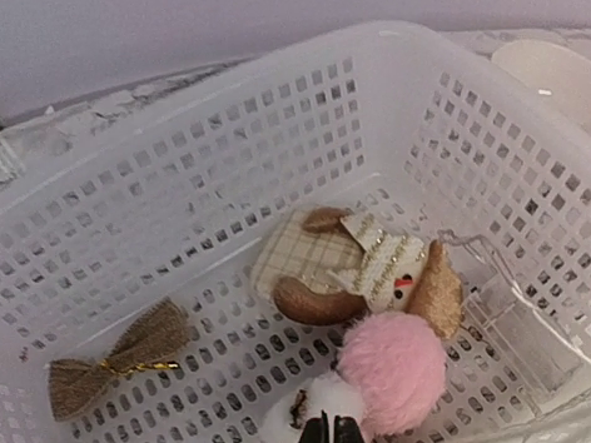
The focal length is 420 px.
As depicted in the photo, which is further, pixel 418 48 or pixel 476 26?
pixel 476 26

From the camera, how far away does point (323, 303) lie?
0.716ft

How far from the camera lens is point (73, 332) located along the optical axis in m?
0.234

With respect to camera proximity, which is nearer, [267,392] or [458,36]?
[267,392]

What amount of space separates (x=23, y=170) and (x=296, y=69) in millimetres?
280

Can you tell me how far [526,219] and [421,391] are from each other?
101 mm

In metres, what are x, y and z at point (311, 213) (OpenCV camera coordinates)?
(0.009, -0.005, 0.255)

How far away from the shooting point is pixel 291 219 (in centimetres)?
25.9

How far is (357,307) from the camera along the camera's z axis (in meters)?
0.221

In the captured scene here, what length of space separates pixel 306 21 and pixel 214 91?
0.781 feet

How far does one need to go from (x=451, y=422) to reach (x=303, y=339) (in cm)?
9.4

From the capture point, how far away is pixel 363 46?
0.235m

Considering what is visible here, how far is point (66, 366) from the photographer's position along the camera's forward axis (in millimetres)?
226

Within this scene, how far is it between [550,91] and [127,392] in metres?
0.382

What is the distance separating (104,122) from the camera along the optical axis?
35.9 cm

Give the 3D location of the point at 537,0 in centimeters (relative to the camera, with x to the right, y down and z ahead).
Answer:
(28.3, -26.3, 39.5)

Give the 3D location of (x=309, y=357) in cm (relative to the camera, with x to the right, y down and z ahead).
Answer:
(0.7, 7.6, 22.8)

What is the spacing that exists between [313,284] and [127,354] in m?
0.115

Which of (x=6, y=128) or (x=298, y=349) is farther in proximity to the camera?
(x=6, y=128)

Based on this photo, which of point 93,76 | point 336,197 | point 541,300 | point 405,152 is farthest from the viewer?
point 93,76

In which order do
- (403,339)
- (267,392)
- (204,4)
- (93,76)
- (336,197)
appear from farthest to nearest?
(93,76), (204,4), (336,197), (267,392), (403,339)

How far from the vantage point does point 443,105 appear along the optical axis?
22.2 cm

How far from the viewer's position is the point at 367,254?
23.1cm
